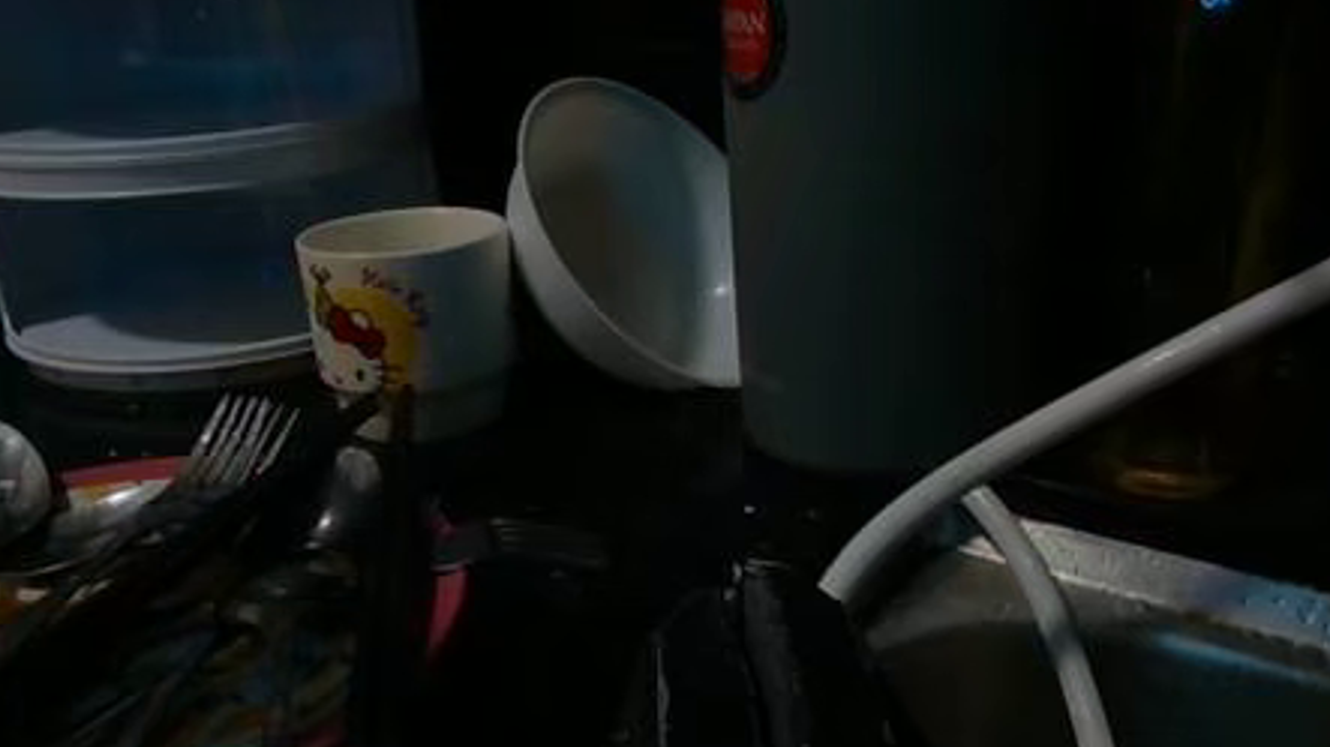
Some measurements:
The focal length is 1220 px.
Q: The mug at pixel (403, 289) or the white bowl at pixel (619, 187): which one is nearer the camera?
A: The mug.
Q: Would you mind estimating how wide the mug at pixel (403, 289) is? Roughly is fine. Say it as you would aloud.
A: Eight centimetres.
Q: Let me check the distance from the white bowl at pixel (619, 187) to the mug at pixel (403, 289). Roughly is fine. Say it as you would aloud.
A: Thirteen centimetres.
